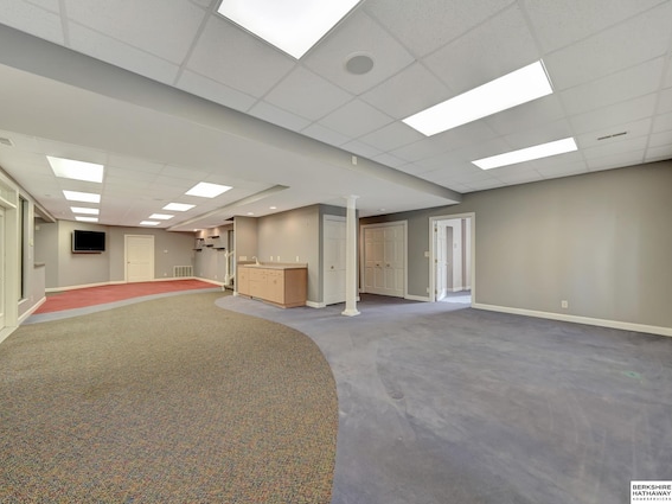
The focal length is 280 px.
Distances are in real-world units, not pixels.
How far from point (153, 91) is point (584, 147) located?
489cm

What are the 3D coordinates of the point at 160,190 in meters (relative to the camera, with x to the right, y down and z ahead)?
(-3.44, -1.21, 5.57)

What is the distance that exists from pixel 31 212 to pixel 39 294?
7.72 ft

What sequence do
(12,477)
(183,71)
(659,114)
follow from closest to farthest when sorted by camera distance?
(12,477), (183,71), (659,114)

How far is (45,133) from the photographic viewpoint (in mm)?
2701

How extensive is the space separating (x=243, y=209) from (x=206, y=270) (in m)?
6.58

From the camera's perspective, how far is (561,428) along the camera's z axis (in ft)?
6.37

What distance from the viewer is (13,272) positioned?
15.1 feet

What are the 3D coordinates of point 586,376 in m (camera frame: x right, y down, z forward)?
(2.46, 1.22, 2.74)

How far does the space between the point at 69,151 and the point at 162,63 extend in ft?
8.18

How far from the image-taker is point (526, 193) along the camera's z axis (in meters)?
5.43

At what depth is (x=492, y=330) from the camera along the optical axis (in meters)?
4.40

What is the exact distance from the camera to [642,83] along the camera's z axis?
227 centimetres

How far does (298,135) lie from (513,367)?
11.4 ft

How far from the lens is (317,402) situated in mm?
2314

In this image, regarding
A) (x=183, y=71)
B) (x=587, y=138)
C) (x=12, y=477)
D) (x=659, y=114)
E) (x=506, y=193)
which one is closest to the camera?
(x=12, y=477)

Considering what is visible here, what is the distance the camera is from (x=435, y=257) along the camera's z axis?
23.6 ft

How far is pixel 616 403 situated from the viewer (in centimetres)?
224

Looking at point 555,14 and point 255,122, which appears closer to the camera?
point 555,14

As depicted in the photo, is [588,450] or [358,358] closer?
[588,450]

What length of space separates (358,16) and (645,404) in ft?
11.7

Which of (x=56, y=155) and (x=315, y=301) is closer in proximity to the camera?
(x=56, y=155)

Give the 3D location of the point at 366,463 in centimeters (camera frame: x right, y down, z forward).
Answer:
(18, 123, 165)
